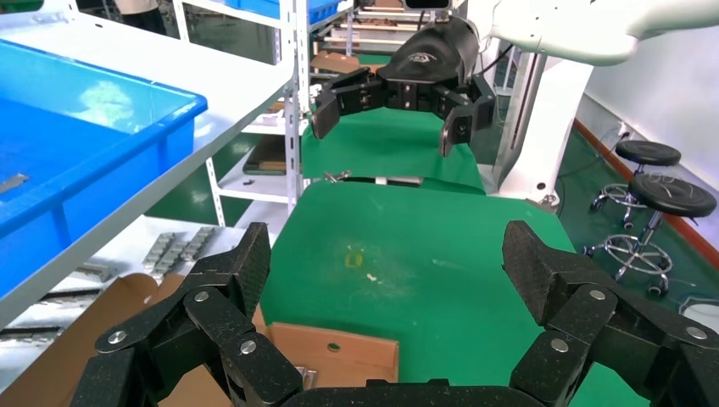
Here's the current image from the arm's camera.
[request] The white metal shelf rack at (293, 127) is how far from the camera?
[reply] Close to 77.1 centimeters.
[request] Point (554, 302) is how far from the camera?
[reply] Close to 12.3 centimeters.
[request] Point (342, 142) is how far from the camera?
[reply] Close to 137.5 centimeters.
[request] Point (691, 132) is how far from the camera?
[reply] Close to 215.8 centimeters.
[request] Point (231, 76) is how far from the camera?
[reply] Close to 65.6 centimeters.
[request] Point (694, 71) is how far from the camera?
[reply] Close to 218.3 centimeters.
